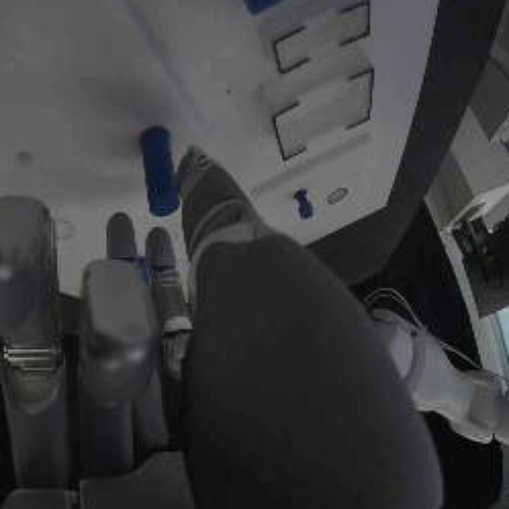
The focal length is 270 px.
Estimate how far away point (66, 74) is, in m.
0.096
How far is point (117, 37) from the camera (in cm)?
9.3
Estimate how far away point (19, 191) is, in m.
0.136
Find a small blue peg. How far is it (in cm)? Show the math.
Location: (160, 168)
Edges: (153, 128), (164, 215)
Apparent size = sqrt((164 - 153)^2 + (215 - 128)^2) = 88 px
Real size: about 4.1 cm
Depth = focal length * real size / apparent size = 270 * 4.1 / 88 = 12.6 cm
